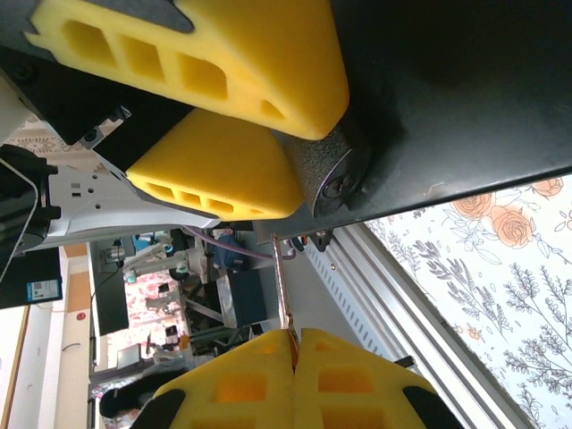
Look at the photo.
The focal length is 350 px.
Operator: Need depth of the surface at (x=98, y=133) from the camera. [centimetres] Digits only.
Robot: 13.5
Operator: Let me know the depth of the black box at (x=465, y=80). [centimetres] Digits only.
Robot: 6.8
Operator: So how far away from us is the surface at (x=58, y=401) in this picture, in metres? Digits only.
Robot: 4.091
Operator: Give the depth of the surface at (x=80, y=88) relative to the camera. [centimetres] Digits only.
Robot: 10.9
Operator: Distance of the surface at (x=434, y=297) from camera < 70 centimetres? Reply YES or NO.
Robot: YES
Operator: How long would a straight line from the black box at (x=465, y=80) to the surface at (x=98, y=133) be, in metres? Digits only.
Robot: 0.128
